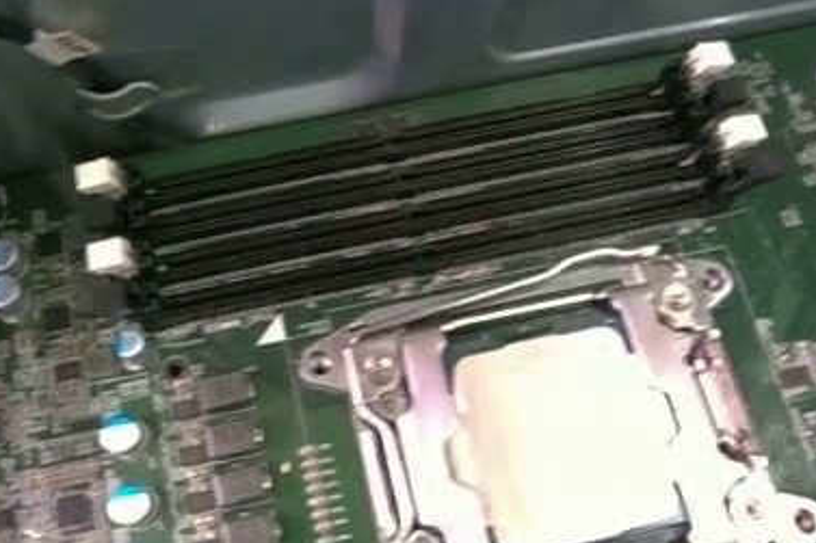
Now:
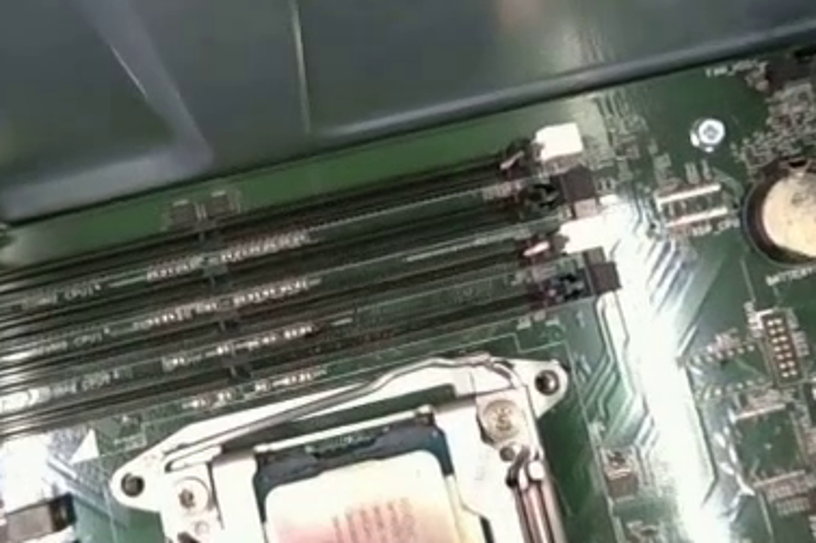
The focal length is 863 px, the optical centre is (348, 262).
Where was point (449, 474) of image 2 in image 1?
[630, 351]
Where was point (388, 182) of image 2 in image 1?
[552, 106]
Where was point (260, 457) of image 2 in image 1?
[447, 333]
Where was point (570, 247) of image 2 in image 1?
[730, 143]
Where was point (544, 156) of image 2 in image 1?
[699, 70]
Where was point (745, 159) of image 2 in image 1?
out of view
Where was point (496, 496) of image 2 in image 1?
[677, 374]
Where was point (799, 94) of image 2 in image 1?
out of view
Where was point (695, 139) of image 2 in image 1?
out of view
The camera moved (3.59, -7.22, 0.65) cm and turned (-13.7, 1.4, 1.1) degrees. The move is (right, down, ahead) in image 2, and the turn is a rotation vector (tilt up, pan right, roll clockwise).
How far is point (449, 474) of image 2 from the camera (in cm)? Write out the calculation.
Same point in image 1: (630, 351)
Lens distortion: small
Corrected for the turn = (630, 351) rotated by (13.7, -1.4, -1.1) degrees = (608, 138)
Disparity in y = 138 - 474 = -336 px
Pixels from centre = 138 - 262 = -124 px
Depth = (focal length * move down - pixels from centre * move ahead) / disparity = (863 * (-7.22) - (-124) * 0.65) / (-336) = (-6230.86 - (-80.6)) / (-336) = -6150.26 / (-336) = 18.3 cm
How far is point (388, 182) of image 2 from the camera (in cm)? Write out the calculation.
Same point in image 1: (552, 106)
Lens distortion: small
Corrected for the turn = (552, 106) rotated by (13.7, -1.4, -1.1) degrees = (539, -124)
Disparity in y = -124 - 182 = -306 px
Pixels from centre = -124 - 262 = -386 px
Depth = (focal length * move down - pixels from centre * move ahead) / disparity = (863 * (-7.22) - (-386) * 0.65) / (-306) = (-6230.86 - (-250.9)) / (-306) = -5979.96 / (-306) = 19.5 cm
